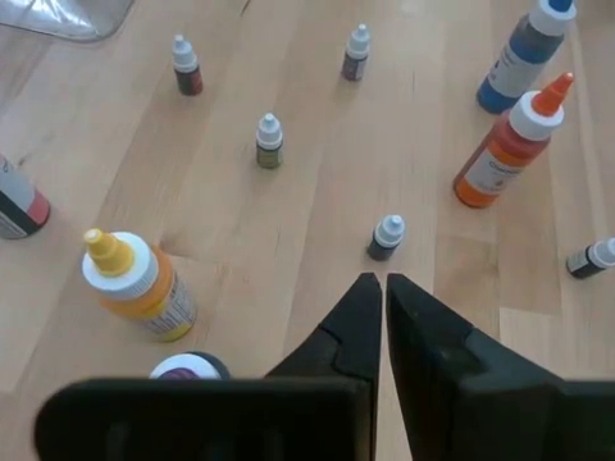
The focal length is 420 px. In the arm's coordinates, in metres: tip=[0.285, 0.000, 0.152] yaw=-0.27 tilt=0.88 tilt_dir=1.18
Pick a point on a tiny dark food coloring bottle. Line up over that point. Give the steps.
Tiny dark food coloring bottle: at (601, 255)
Spot straight below the gripper: (314, 389)
Error right in the image ≈ 0.188 m
Error up in the image ≈ 0.084 m
Image right, in the arm's axes = (cos(yaw), sin(yaw)) = (cos(-0.27), sin(-0.27)) = (0.964, -0.267)
Image up, in the arm's axes = (-sin(yaw), cos(yaw)) = (0.267, 0.964)
Move = error right × image right + error up × image up = 0.188 × (0.964, -0.267) + 0.084 × (0.267, 0.964) = (0.204, 0.031) m
Goal = tip + move = (0.285, 0.000) + (0.204, 0.031) = (0.489, 0.031) m
Distance to move = √(0.204² + 0.031²) = 0.206 m
Already lined up (within 0.02 m)? 0.206 ≥ 0.02, so no
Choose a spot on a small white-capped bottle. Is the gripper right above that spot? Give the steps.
Small white-capped bottle: at (268, 133)
Spot straight below the gripper: (314, 389)
Error right in the image ≈ -0.040 m
Error up in the image ≈ 0.156 m
Image right, in the arm's axes = (cos(yaw), sin(yaw)) = (cos(-0.27), sin(-0.27)) = (0.964, -0.267)
Image up, in the arm's axes = (-sin(yaw), cos(yaw)) = (0.267, 0.964)
Move = error right × image right + error up × image up = -0.040 × (0.964, -0.267) + 0.156 × (0.267, 0.964) = (0.003, 0.161) m
Goal = tip + move = (0.285, 0.000) + (0.003, 0.161) = (0.288, 0.161) m
Distance to move = √(0.003² + 0.161²) = 0.161 m
Lined up (within 0.02 m)? 0.161 ≥ 0.02, so no
